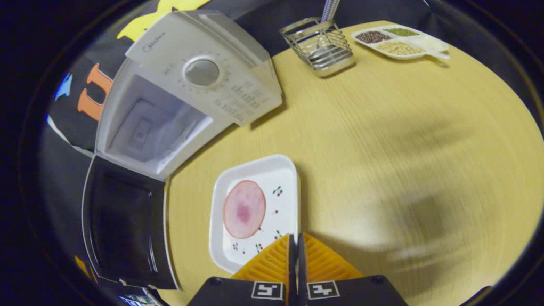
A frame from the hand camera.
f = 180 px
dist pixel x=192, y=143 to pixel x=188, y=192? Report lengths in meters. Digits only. 0.120
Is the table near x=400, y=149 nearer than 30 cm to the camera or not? Yes.
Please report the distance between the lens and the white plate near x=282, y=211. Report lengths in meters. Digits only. 0.171
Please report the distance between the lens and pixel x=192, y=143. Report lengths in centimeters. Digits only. 34.4
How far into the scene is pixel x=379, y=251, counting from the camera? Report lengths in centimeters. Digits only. 9.8
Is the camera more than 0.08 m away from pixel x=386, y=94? Yes.
